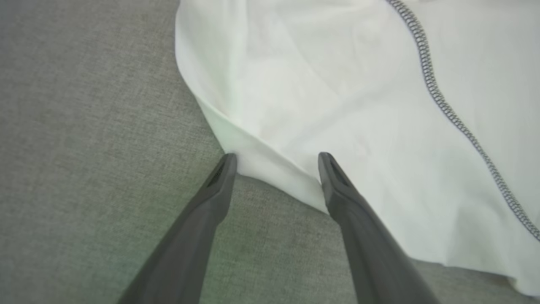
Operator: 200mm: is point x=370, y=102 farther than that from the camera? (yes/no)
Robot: No.
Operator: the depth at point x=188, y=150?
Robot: 117mm.
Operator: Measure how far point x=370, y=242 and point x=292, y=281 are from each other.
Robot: 67mm.
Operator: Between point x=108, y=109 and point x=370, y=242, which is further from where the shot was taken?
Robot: Point x=108, y=109.
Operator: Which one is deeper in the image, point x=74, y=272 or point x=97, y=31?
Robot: Point x=97, y=31.
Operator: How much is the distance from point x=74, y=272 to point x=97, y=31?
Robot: 133mm.
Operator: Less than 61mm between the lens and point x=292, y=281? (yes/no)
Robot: No.
